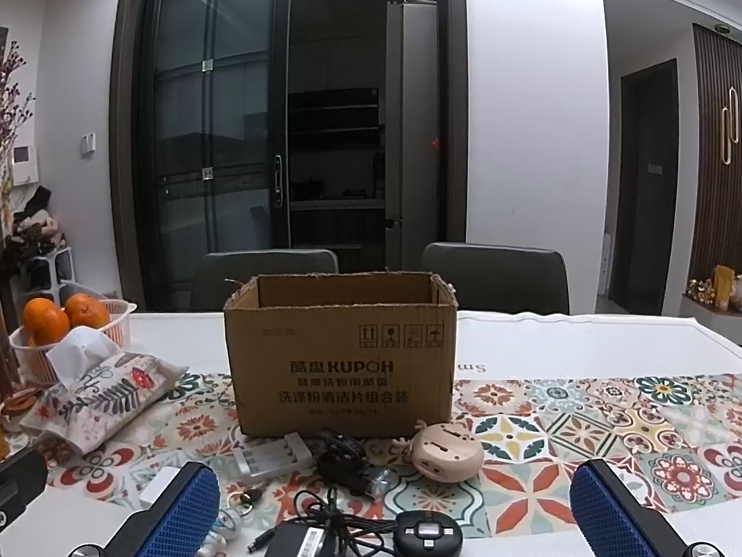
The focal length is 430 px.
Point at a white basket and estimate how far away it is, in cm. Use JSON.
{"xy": [35, 366], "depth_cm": 51.0}
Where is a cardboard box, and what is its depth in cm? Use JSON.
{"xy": [350, 354], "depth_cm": 40.5}
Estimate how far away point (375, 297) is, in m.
0.531
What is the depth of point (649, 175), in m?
2.829
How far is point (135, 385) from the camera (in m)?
0.467
